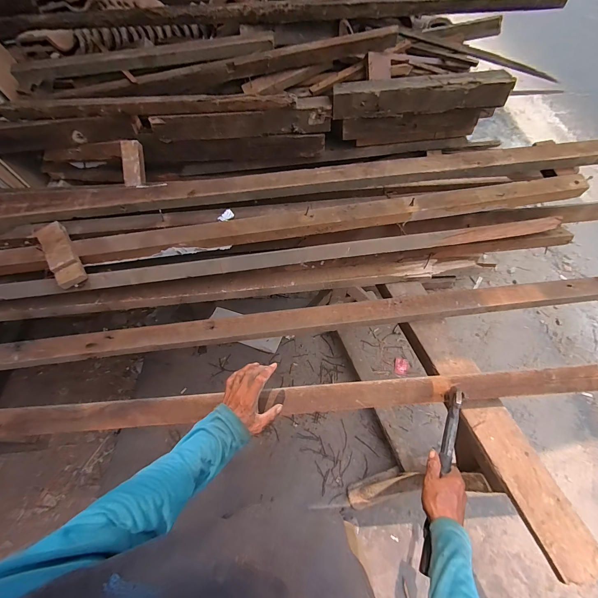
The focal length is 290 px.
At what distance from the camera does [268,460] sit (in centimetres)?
130.2

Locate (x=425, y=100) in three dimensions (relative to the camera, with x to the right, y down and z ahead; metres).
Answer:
(0.440, -0.687, 1.020)

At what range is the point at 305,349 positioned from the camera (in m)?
1.59

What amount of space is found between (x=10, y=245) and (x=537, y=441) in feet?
7.05

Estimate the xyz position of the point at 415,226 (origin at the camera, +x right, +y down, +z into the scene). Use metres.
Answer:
(0.349, -0.218, 0.882)

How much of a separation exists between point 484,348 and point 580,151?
1.08 meters

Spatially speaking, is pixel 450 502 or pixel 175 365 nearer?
pixel 450 502

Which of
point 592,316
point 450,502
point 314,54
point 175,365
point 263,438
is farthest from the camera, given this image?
point 592,316

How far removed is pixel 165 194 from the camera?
0.85 meters

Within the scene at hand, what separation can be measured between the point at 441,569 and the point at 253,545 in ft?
1.05

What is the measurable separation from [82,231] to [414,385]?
39.38 inches

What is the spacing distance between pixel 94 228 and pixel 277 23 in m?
1.03

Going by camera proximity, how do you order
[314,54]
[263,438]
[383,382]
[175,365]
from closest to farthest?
[383,382]
[314,54]
[263,438]
[175,365]

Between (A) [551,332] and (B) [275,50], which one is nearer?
(B) [275,50]

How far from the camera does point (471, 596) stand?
405 mm

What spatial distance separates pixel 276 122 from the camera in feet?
3.48

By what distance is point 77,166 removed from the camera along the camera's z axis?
120.7 cm

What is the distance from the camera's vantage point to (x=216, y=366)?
1.59 metres

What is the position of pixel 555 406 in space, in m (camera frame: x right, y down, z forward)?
(1.258, 0.528, 1.443)

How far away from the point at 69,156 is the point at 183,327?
0.95 meters

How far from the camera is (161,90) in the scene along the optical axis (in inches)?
43.97

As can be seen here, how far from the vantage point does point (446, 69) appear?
3.836 ft

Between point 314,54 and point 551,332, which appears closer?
point 314,54
